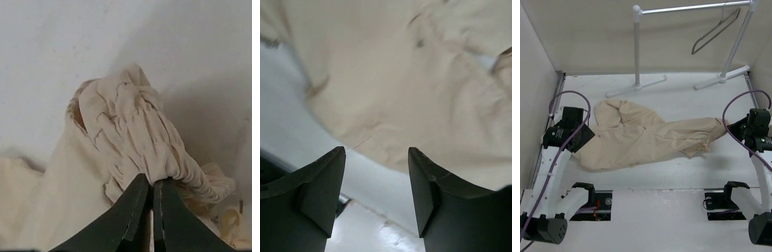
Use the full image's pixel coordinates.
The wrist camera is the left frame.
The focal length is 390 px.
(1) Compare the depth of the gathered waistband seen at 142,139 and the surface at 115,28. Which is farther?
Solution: The surface at 115,28
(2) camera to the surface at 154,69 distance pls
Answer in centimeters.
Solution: 33.8 cm
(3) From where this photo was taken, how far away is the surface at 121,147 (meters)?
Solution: 0.165 m
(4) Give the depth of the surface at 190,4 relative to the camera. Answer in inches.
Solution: 11.8 in
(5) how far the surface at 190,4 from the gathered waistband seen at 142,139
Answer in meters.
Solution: 0.181 m
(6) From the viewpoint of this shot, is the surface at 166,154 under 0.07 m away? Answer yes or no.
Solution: No
